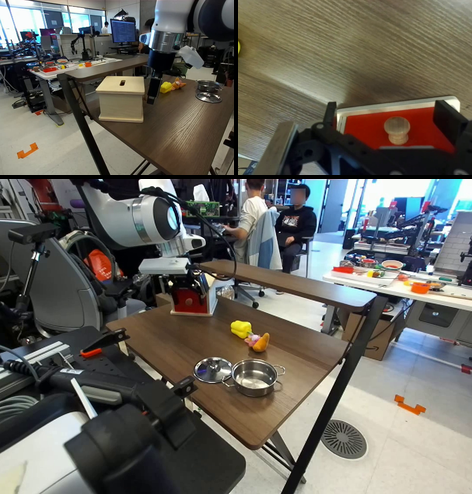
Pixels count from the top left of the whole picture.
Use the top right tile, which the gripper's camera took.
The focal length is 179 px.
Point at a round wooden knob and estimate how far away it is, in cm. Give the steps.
Pixel: (396, 128)
Edge pixels: (384, 130), (409, 130)
Size in the image = 409 - 384 = 25 px
Real size: about 2.2 cm
Depth = focal length * real size / size in the image = 179 * 2.2 / 25 = 15.8 cm
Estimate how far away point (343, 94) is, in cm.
22.6
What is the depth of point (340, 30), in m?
0.188
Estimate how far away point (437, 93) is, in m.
0.211
